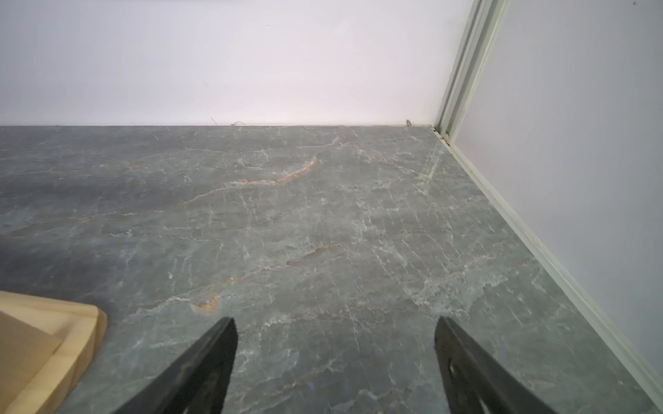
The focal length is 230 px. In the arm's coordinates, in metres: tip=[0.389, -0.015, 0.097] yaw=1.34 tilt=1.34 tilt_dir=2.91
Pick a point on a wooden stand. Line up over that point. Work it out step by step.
Wooden stand: pixel (63, 331)
Where the gripper would land: (332, 393)
Offset right in the image ≈ -0.182 m
Offset up in the image ≈ 0.025 m
Image right, in the arm's axes = (cos(yaw), sin(yaw)) = (cos(1.34), sin(1.34)) = (0.229, 0.973)
Image up, in the arm's axes = (-sin(yaw), cos(yaw)) = (-0.973, 0.229)
Move = offset right × image right + offset up × image up = -0.182 × (0.229, 0.973) + 0.025 × (-0.973, 0.229) = (-0.066, -0.171) m
New position = tip + move = (0.389, -0.015) + (-0.066, -0.171) = (0.323, -0.186) m
Length of the move = √((-0.066)² + (-0.171)²) = 0.183 m
Lined up before the move (within 0.02 m)? 0.183 ≥ 0.02, so no
